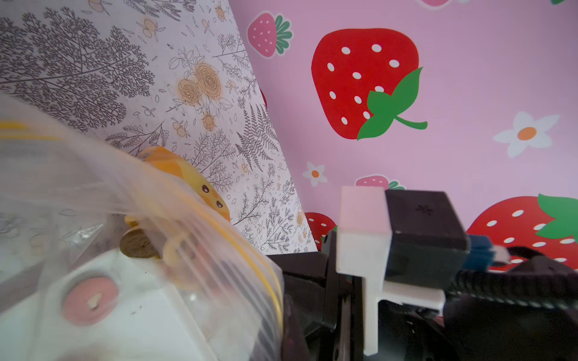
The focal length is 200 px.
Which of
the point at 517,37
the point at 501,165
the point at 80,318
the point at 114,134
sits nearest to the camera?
the point at 80,318

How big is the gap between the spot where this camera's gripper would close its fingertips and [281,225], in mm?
285

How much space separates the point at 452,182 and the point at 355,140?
0.619 ft

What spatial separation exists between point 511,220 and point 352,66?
38.3 cm

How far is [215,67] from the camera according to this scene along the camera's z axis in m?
0.285

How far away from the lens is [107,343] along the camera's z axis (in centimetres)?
15.3

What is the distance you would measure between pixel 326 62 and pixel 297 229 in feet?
1.009

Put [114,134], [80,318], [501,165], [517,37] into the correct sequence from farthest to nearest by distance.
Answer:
[501,165] > [517,37] > [114,134] > [80,318]

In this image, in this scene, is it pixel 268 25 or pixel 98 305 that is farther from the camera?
pixel 268 25

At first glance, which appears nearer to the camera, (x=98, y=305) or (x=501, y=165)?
(x=98, y=305)

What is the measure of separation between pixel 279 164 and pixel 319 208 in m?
0.190

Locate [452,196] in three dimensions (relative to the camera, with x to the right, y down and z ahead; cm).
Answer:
(32.4, 1.6, 38.4)

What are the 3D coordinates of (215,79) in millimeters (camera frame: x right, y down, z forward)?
(-92, -142, 284)

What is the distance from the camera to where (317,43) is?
359 millimetres

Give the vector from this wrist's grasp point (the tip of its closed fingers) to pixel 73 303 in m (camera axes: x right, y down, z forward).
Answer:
(-0.143, 0.024, 0.042)

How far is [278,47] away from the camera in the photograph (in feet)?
1.274

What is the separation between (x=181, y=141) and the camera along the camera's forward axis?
0.228m

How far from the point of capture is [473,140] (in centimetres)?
33.1

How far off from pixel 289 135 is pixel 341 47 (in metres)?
0.184

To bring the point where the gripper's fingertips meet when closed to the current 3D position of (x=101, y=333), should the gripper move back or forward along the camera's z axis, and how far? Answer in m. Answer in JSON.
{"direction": "forward", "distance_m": 0.055}

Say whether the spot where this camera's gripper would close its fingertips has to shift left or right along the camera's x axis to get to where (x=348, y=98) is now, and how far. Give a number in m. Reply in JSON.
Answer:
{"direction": "right", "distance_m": 0.124}

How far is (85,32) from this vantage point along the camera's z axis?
0.167m

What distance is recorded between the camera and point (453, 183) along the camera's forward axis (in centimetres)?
37.3

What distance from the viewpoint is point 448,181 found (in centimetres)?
37.4

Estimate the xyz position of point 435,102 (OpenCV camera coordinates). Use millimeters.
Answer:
(250, -129, 328)

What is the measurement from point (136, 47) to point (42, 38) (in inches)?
2.64

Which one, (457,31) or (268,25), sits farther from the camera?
(268,25)
